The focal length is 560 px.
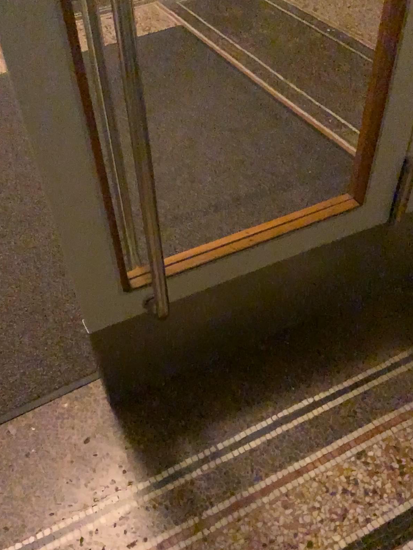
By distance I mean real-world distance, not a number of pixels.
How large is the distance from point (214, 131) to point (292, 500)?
5.27 feet

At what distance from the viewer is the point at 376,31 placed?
112cm

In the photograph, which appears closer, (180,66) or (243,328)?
(243,328)

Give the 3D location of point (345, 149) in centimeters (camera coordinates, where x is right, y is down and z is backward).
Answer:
(56, -51, -227)

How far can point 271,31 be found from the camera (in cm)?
311

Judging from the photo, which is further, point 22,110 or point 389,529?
point 389,529

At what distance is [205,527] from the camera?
128 centimetres

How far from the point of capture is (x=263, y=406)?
149 cm

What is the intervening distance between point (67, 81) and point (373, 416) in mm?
1110

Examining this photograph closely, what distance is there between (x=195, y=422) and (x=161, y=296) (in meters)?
0.45

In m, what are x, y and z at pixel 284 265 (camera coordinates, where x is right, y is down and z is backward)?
(0.20, -0.03, -1.43)

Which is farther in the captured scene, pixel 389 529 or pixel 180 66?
pixel 180 66

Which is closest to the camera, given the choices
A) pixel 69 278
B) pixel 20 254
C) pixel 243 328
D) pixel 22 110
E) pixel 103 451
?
pixel 22 110

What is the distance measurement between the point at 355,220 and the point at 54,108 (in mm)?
842

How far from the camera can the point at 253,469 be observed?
4.51ft

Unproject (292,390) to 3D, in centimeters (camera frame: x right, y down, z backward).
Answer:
(23, 32, -152)

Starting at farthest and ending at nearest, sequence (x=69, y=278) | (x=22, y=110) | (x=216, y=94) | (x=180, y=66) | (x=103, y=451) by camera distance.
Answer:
(x=180, y=66)
(x=216, y=94)
(x=103, y=451)
(x=69, y=278)
(x=22, y=110)

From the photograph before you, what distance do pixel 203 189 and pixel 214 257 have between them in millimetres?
867

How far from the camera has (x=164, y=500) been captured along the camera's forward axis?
133 cm

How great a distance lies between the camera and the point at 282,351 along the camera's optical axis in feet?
5.29

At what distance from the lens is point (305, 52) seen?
292 centimetres

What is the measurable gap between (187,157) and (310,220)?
3.38 ft

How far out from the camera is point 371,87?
119 centimetres
